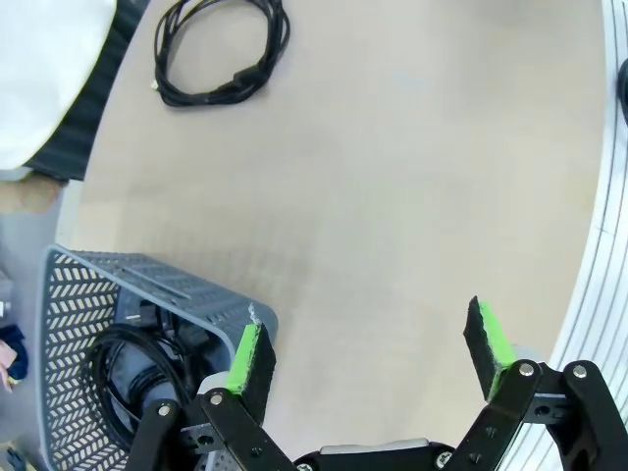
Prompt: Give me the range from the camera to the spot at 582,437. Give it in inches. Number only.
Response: 2.6

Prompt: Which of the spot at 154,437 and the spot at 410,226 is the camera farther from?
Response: spot at 410,226

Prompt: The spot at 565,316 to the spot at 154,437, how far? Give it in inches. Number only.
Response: 14.4

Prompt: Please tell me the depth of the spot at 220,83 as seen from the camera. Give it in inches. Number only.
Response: 14.3

